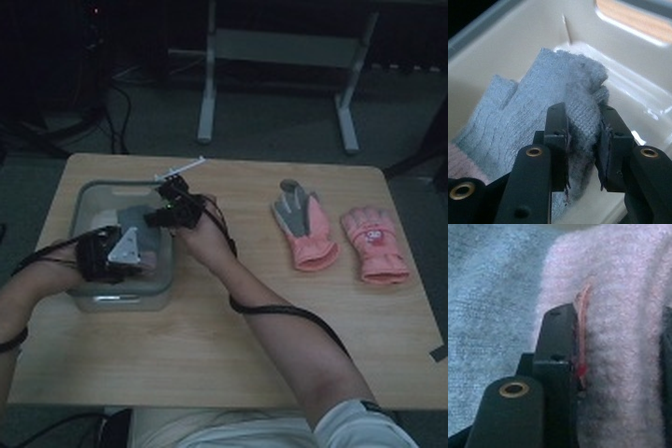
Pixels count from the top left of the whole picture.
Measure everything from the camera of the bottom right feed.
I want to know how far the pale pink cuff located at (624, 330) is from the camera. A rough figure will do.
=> around 9 centimetres
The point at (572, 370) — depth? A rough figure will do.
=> around 8 centimetres
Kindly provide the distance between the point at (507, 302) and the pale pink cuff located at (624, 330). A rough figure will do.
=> around 5 centimetres
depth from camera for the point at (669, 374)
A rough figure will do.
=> around 8 centimetres
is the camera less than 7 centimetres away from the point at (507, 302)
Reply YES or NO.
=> NO
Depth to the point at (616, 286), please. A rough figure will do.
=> around 9 centimetres
